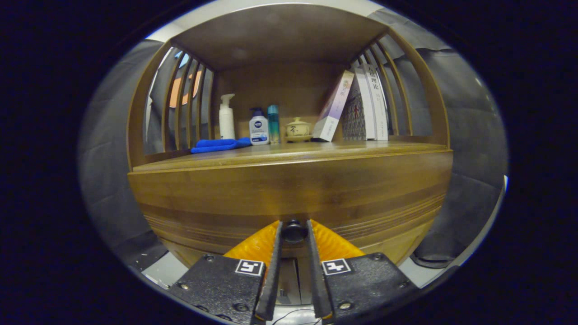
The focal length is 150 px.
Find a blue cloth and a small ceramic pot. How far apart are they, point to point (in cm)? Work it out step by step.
Blue cloth: pixel (207, 146), depth ≈ 32.9 cm
Small ceramic pot: pixel (298, 127), depth ≈ 39.5 cm
Gap in the image plane ≈ 24.4 cm
Depth gap = 39.5 - 32.9 = 6.6 cm
Distance = √(gap in the image plane² + depth gap²) = √(24.4² + 6.6²) = 25.3 cm
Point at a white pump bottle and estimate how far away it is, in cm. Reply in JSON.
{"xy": [226, 112], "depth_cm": 37.6}
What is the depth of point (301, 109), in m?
0.457
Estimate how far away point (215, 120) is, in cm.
44.6
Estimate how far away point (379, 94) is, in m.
0.289
